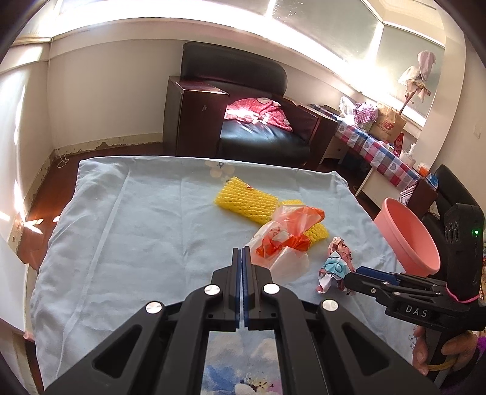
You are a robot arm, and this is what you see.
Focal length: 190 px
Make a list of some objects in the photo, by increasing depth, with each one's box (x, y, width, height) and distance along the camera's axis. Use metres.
- orange plastic bag: [247, 205, 78, 79], 0.144 m
- yellow foam net: [214, 177, 115, 66], 0.258 m
- black leather armchair: [163, 42, 174, 128], 0.980 m
- checkered tablecloth: [310, 105, 110, 87], 1.045 m
- red patterned cloth: [224, 98, 68, 34], 1.101 m
- brown paper bag: [369, 104, 37, 39], 1.271 m
- red patterned cloth: [352, 103, 26, 21], 1.353 m

